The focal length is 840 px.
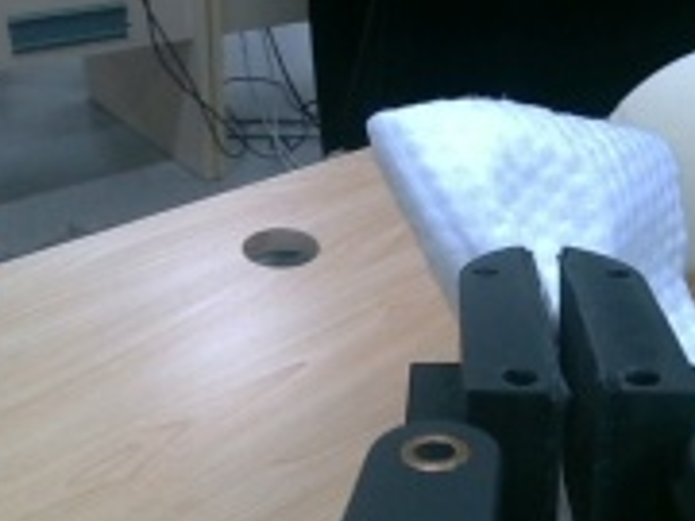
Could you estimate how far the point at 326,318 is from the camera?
1.660 feet

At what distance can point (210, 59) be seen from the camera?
1.787 meters

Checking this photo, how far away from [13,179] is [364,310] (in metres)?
1.594

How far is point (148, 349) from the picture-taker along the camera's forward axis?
1.559 feet

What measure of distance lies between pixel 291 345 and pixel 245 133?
5.242ft

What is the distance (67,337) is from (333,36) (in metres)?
1.248

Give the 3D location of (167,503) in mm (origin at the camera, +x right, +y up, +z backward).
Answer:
(-78, -108, -382)

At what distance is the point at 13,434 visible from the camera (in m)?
0.418

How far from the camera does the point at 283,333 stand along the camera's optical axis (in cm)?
49.0

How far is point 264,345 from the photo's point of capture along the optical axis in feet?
1.575

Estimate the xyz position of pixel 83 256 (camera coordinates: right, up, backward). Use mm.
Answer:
(-163, 2, -552)

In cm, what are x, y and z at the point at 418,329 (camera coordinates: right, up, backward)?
(4.4, -4.1, -49.9)

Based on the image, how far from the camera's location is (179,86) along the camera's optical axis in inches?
74.40

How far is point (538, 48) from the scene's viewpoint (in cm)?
140.2

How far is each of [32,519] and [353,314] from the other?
0.208 meters

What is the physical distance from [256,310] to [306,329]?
3.4 centimetres

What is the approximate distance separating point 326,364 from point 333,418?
4.3cm

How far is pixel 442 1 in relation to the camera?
5.059ft
